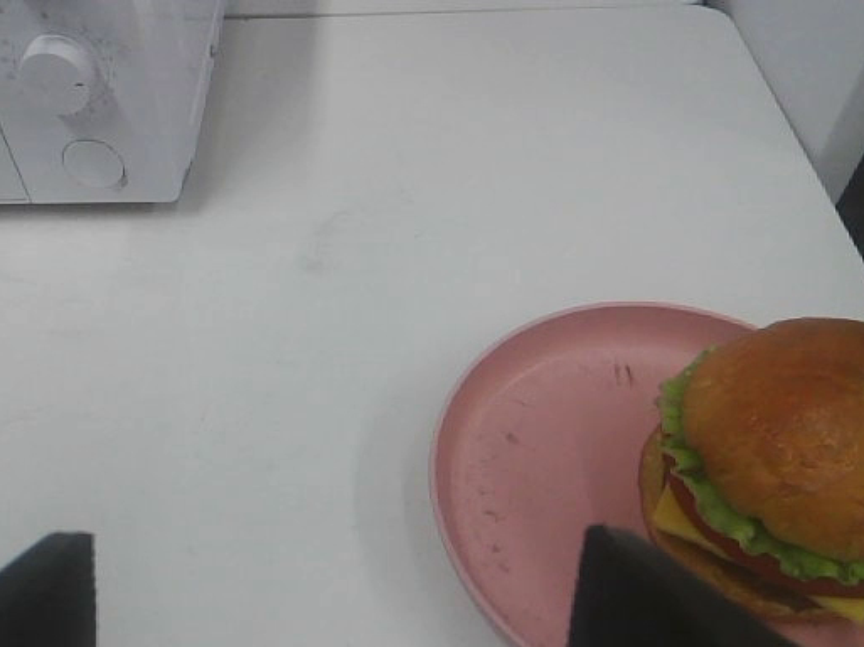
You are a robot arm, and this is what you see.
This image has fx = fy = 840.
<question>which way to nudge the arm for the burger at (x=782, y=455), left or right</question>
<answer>right</answer>
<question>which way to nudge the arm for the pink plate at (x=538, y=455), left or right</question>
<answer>right</answer>
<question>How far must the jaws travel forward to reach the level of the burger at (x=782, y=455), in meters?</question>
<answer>roughly 0.161 meters</answer>
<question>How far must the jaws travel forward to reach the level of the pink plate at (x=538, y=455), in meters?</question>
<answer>roughly 0.258 meters</answer>
